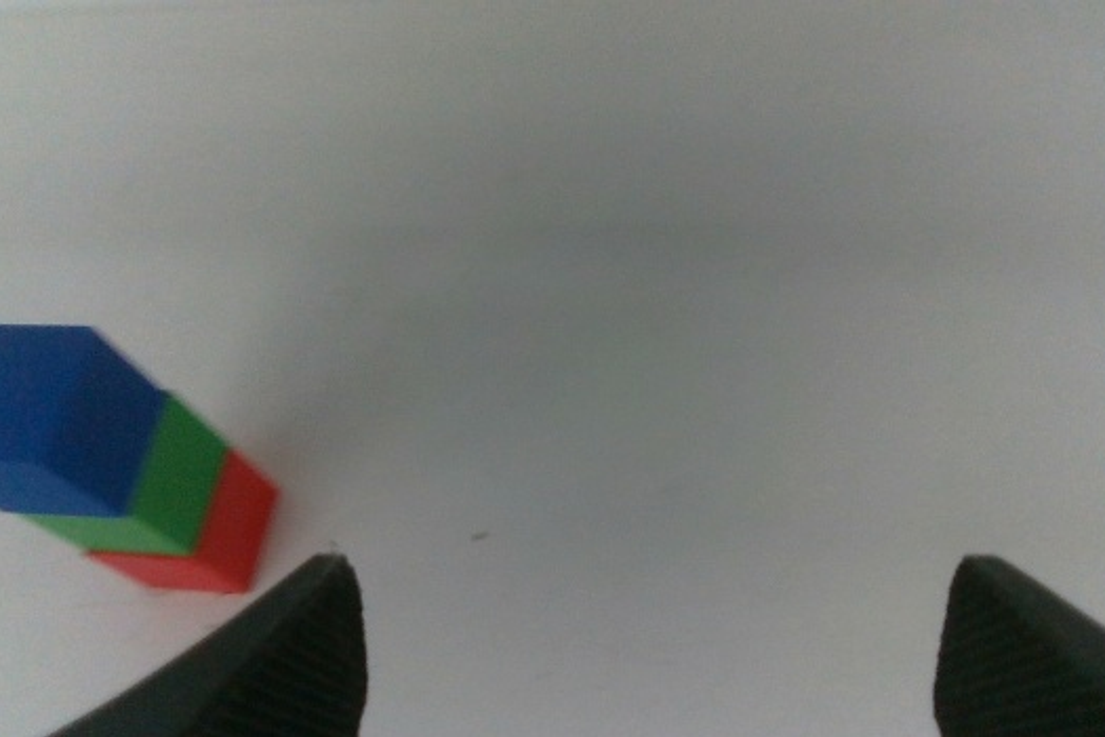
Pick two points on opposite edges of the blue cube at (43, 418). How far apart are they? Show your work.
Real size ≈ 6.5 cm
Edge pixels: (41, 512), (46, 327)
Apparent size = √((46 - 41)² + (512 - 327)²) = 185 px
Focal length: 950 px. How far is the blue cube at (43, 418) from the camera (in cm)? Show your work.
Distance = focal length · real size / apparent size = 950 · 6.5 / 185 = 33.4 cm
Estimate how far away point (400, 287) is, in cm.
49.8
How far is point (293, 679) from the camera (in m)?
0.098
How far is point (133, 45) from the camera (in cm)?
60.7
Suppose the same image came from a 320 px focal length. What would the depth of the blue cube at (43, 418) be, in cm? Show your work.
Distance = focal length · real size / apparent size = 320 · 6.5 / 185 = 11.2 cm
